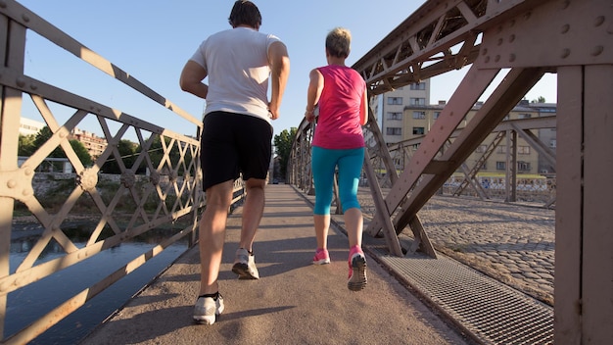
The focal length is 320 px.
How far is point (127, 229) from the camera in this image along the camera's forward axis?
2.32m

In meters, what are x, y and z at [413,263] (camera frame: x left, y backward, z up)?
(-1.02, -3.06, -0.86)

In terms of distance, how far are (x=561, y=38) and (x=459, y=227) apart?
16.5ft

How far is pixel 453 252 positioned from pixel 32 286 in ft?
16.5

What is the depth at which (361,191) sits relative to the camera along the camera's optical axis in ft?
58.6

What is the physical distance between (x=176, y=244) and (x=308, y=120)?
13.0 feet

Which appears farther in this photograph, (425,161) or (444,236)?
(444,236)

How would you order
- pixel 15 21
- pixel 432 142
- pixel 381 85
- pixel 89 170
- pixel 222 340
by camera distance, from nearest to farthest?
pixel 15 21, pixel 222 340, pixel 89 170, pixel 432 142, pixel 381 85

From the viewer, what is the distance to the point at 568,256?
140cm

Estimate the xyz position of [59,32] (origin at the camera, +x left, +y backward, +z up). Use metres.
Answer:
(1.16, -1.51, 0.65)

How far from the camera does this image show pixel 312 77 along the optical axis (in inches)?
99.1

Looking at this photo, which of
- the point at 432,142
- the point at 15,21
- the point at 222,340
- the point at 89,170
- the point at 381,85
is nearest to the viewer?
the point at 15,21

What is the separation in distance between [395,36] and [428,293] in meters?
2.89

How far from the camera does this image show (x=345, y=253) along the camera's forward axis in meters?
3.40

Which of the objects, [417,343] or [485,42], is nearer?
[417,343]

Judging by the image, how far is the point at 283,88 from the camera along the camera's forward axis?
2.16 m

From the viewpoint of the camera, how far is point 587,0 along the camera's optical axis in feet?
4.52

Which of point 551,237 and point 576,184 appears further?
point 551,237

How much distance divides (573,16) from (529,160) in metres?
57.5

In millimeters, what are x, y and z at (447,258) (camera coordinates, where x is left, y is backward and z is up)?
(-1519, -3465, -920)

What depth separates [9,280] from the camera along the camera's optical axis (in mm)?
1268

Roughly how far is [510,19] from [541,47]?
375 mm

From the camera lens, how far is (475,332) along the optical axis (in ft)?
5.62
